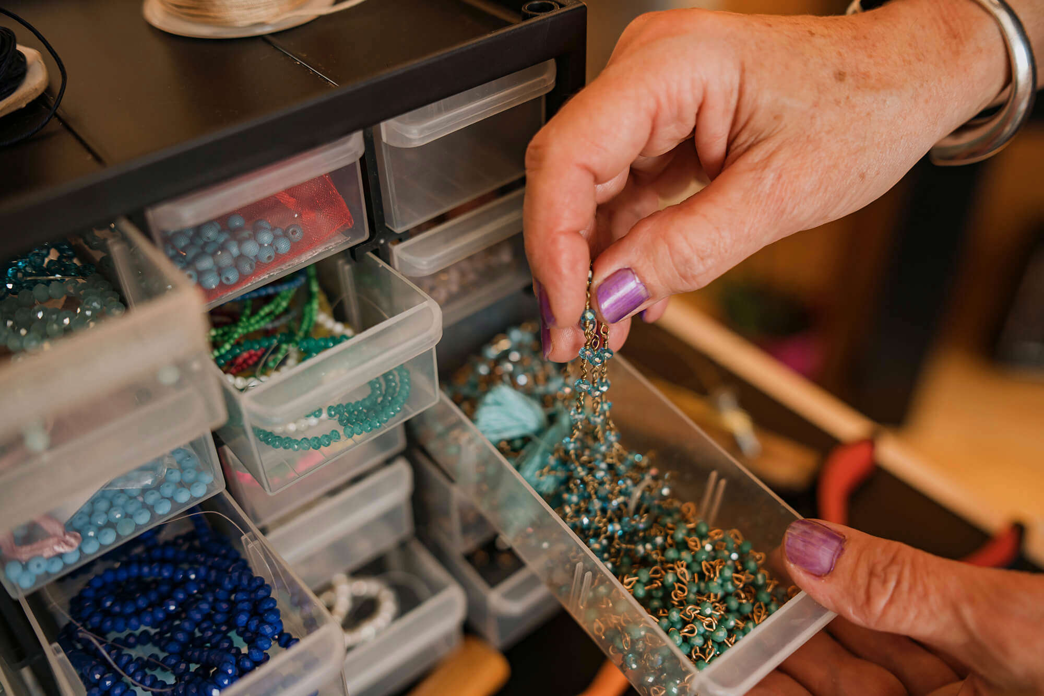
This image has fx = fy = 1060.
Need the closer of the light blue thread tassel and the bead storage drawer at column 340, row 379 to the camera. The bead storage drawer
How far into the scene is the plastic drawer pulled out at column 590, row 575, counting from the camera? Approx. 26.0 cm
From the plastic drawer pulled out at column 590, row 575, how far is the light blue thread tassel at column 508, row 415? Approx. 6.2 cm
Give your best guess for how wide the plastic drawer pulled out at column 590, row 575 is. Approx. 6.0 cm
